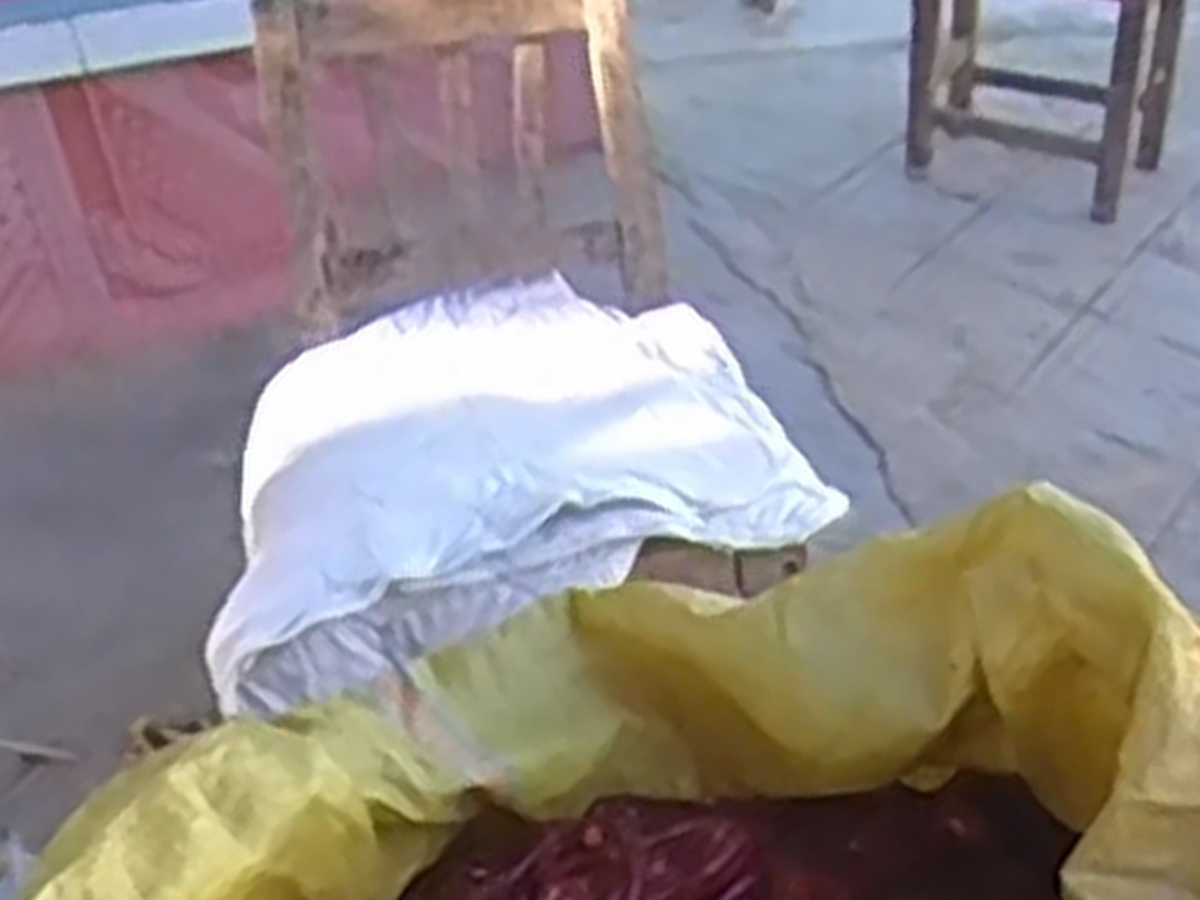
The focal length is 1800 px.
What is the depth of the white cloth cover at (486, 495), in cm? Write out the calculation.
Endpoints: (214, 689), (839, 490)
Real size: about 46.2 cm
Size in pixels = sqrt((839 - 214)^2 + (689 - 490)^2) = 656 px
Distance from the camera = focal length * real size / size in pixels = 1800 * 46.2 / 656 = 126.8 cm
